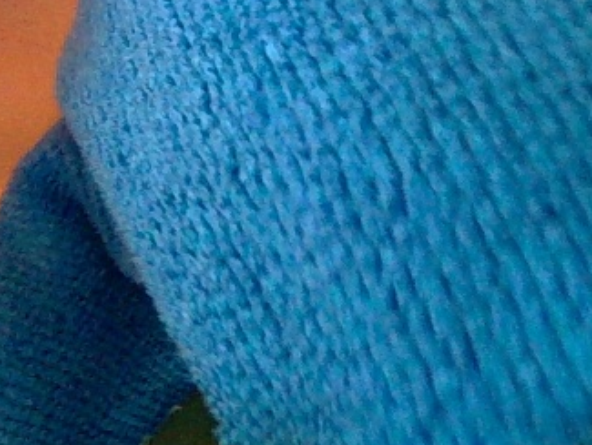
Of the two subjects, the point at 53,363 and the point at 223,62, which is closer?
the point at 223,62

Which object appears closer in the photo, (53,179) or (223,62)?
(223,62)

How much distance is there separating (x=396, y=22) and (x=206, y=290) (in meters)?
0.031

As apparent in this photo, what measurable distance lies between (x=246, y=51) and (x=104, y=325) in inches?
2.02

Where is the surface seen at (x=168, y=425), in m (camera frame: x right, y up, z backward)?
(-0.013, -0.020, -0.075)

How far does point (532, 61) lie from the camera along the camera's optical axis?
0.060 meters

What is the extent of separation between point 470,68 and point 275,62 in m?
0.018

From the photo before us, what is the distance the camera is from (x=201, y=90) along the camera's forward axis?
7.0 centimetres

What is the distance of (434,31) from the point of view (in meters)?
0.062

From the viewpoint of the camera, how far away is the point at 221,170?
6.9 centimetres

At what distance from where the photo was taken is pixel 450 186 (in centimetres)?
5.9

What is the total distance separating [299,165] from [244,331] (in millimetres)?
17

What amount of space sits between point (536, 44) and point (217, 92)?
3.0 centimetres

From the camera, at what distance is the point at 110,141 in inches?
3.10

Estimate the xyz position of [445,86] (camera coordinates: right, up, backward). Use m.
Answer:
(0.013, 0.012, -0.061)

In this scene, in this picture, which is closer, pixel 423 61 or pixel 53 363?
pixel 423 61

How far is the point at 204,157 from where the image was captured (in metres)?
0.070

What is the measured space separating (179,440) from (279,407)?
0.012 meters

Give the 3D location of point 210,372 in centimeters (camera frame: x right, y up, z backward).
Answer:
(-0.8, -1.5, -7.2)

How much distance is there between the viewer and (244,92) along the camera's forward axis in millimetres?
67

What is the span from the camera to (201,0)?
71 mm
